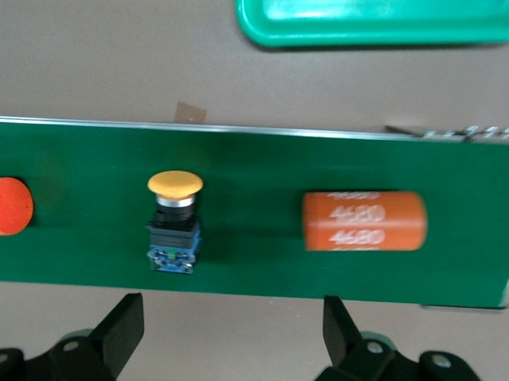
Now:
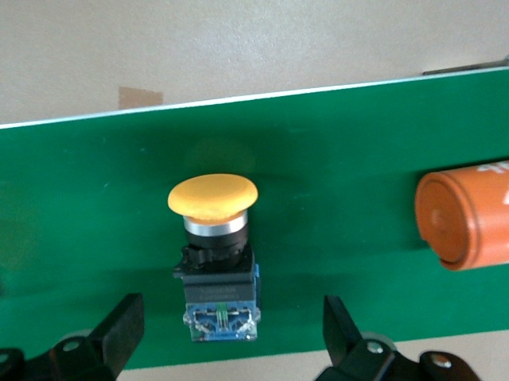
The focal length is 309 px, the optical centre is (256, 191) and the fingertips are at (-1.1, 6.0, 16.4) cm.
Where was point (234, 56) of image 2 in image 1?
[259, 94]
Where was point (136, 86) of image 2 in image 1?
[189, 103]
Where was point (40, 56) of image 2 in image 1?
[130, 75]
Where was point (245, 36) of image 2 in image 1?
[269, 83]
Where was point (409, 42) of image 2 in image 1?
[379, 104]
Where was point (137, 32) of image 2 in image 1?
[196, 68]
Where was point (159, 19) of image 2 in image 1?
[213, 62]
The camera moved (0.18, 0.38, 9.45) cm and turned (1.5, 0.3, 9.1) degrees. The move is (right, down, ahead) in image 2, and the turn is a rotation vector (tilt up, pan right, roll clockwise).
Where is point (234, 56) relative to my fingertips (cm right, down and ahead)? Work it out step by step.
In image 1: (259, 94)
Lens distortion: small
Corrected for the turn = (259, 94) rotated by (-1.5, -0.3, -9.1) degrees = (243, 104)
Shift in y = 104 − 56 = 48 px
Pixels from centre = 104 − 191 = -87 px
Depth = (focal length × move down − pixels from centre × move ahead) ÷ shift = (309 × 0.38 − (-87) × 9.45) ÷ 48 = (117.42 − (-822.15)) ÷ 48 = 939.57 ÷ 48 = 19.6 cm
Right of the camera = (x − centre x) × depth ÷ focal length = (234 − 256) × 19.6 ÷ 309 = -1.4 cm
Down from the camera = (y − centre y) × depth ÷ focal length = (56 − 191) × 19.6 ÷ 309 = -8.6 cm
Offset = (right, down, depth) − fingertips = (-1.4, -8.6, 19.6) − (-1.1, 6.0, 16.4) = (-0.3, -14.6, 3.2) cm
Between the fingers? no
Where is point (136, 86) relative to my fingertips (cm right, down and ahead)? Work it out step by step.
In image 1: (189, 103)
Lens distortion: small
Corrected for the turn = (189, 103) rotated by (-1.5, -0.3, -9.1) degrees = (175, 123)
Shift in x = 175 − 136 = 39 px
Pixels from centre = 175 − 256 = -81 px
Depth = (focal length × move right − pixels from centre × move ahead) ÷ shift = (309 × 0.18 − (-81) × 9.45) ÷ 39 = (55.62 − (-765.45)) ÷ 39 = 821.07 ÷ 39 = 21.1 cm
Right of the camera = (x − centre x) × depth ÷ focal length = (136 − 256) × 21.1 ÷ 309 = -8.2 cm
Down from the camera = (y − centre y) × depth ÷ focal length = (86 − 191) × 21.1 ÷ 309 = -7.2 cm
Offset = (right, down, depth) − fingertips = (-8.2, -7.2, 21.1) − (-1.1, 6.0, 16.4) = (-7.1, -13.2, 4.7) cm
Between the fingers? no
